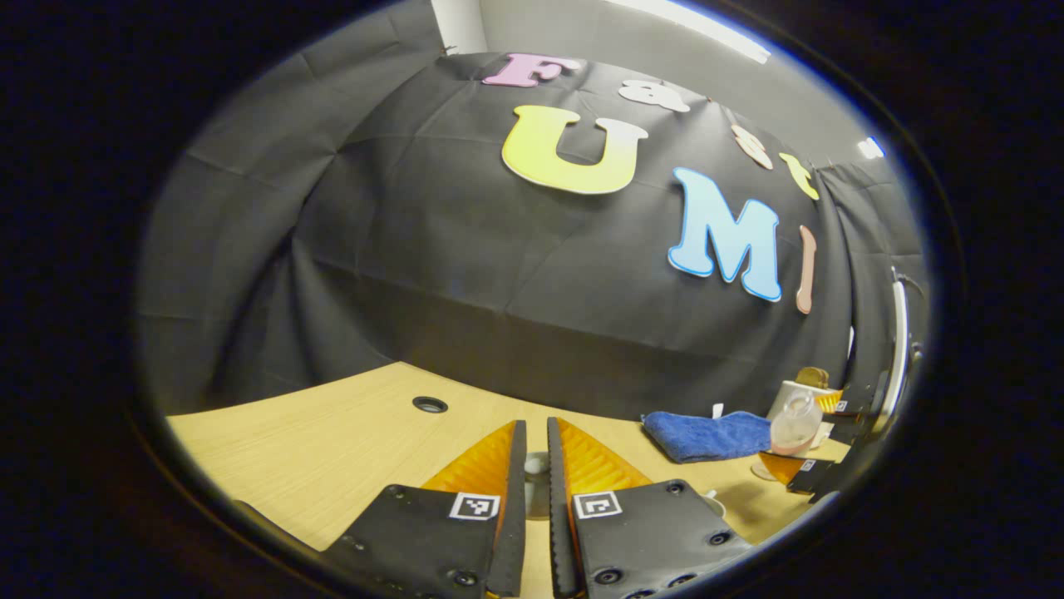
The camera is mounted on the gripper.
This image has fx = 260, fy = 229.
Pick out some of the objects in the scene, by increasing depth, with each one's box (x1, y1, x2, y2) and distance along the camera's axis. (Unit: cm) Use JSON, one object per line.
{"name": "blue cloth", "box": [643, 411, 771, 463], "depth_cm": 34.7}
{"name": "blue letter M", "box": [668, 167, 782, 302], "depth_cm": 51.6}
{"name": "yellow letter U", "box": [502, 105, 648, 194], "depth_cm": 53.0}

